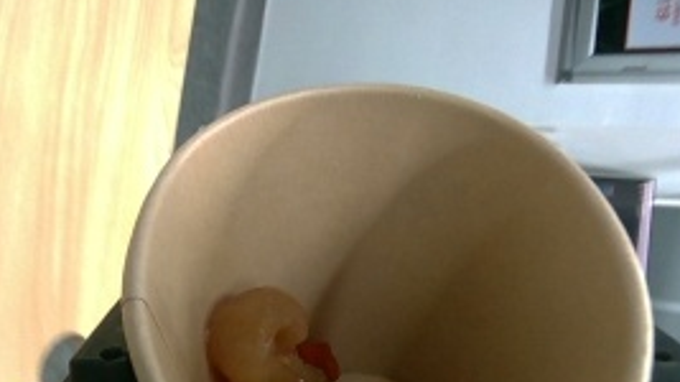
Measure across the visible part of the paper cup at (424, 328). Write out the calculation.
Real span ≈ 6.7 cm
Edge pixels: (126, 328), (650, 328)
Span in pixels = 650 − 126 = 524 px
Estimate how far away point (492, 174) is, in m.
0.097
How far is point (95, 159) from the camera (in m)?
0.400
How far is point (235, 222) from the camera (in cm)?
10.4
